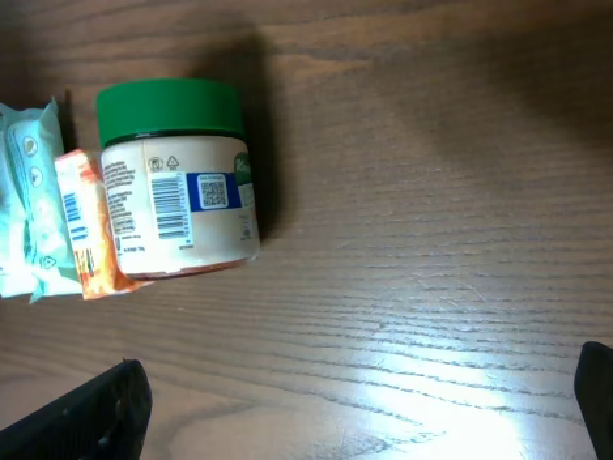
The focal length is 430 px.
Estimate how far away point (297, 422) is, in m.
0.24
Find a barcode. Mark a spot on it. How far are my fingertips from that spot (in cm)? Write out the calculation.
Where the fingertips would meet: at (350, 389), depth ≈ 9.5 cm
Barcode: at (167, 187), depth ≈ 17.7 cm
Ahead = object depth - fingertip depth = 17.7 - 9.5 = 8.2 cm
Right of the fingertips ≈ -7.7 cm
Down from the fingertips ≈ -5.4 cm
Straight-line distance = √(ahead² + right² + down²) = √(8.2² + (-7.7)² + (-5.4)²) = 12.5 cm
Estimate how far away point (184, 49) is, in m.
0.24
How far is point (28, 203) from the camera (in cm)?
26.4
